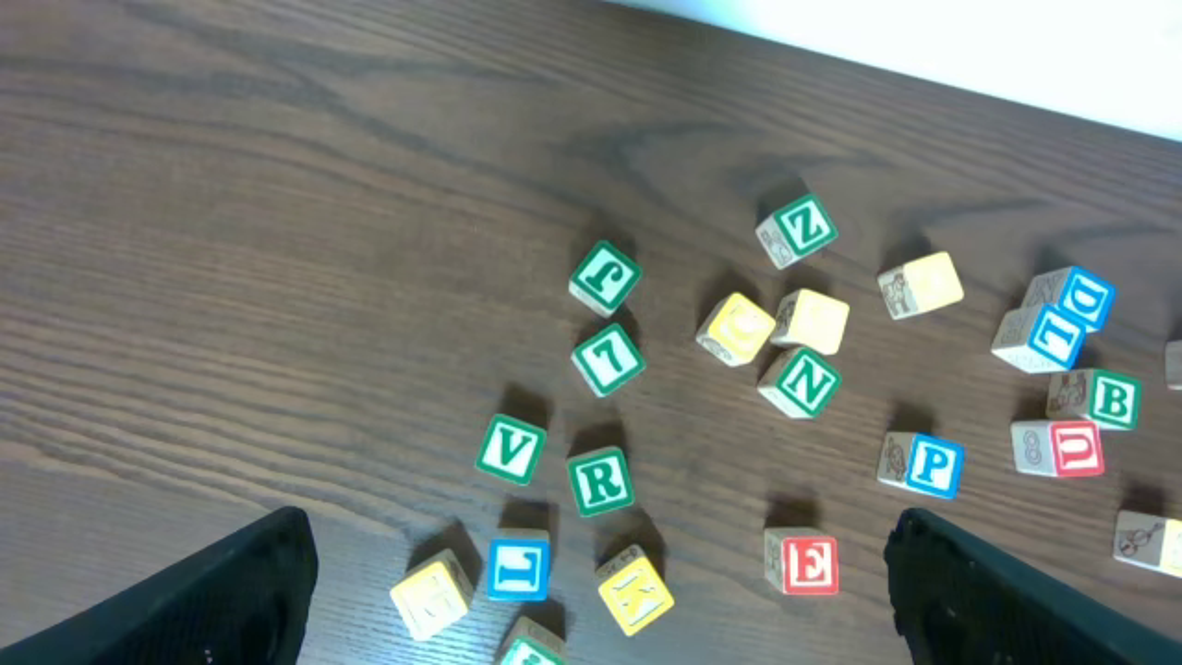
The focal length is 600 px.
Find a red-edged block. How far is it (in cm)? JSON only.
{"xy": [1077, 449], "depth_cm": 34.0}
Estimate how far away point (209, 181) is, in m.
0.357
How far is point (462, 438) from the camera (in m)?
0.346
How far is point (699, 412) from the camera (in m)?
0.358
